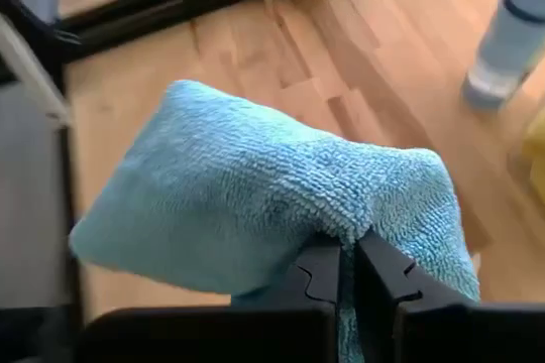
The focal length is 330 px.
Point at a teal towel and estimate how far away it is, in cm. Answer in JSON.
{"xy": [234, 180], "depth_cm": 10.5}
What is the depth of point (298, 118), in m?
0.40
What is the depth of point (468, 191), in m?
0.34
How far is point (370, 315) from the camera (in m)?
0.07
